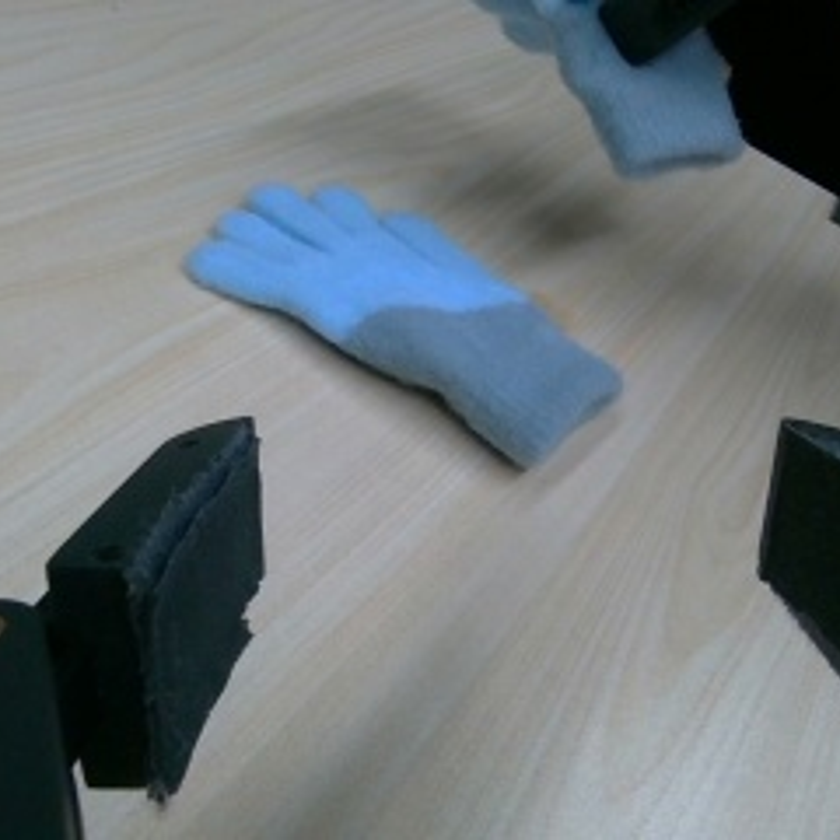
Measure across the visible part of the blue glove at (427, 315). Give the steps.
Real size ≈ 13.3 cm
Edges: (241, 210), (597, 412)
Size in the image = √((597 − 241)² + (412 − 210)²) = 409 px
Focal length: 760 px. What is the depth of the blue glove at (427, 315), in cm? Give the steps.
Distance = focal length × real size / size in the image = 760 × 13.3 / 409 = 24.7 cm
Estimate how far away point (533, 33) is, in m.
0.257
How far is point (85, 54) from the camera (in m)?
0.296
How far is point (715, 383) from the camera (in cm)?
27.5
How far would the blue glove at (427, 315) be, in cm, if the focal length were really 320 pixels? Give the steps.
Distance = focal length × real size / size in the image = 320 × 13.3 / 409 = 10.4 cm
